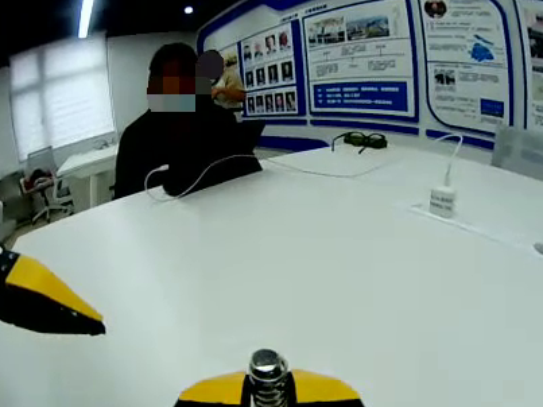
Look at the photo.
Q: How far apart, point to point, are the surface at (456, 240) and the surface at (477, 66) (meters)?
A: About 1.926 m, straight-line.
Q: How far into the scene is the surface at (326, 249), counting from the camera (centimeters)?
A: It's roughly 29.1 cm from the lens.
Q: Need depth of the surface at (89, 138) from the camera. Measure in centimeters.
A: 356.8 cm, roughly.
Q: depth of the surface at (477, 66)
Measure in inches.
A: 55.1 in.
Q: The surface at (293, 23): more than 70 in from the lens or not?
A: Yes.
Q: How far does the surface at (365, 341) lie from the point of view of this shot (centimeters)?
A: Its depth is about 16.7 cm.
